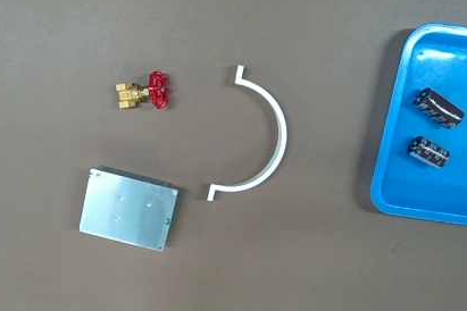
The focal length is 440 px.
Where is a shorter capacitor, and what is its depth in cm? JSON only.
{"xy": [422, 148], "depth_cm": 60.7}
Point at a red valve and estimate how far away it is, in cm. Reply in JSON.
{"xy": [159, 87], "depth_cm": 60.1}
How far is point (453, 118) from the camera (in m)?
0.597
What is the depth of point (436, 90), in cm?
61.7
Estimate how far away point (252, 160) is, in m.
0.655
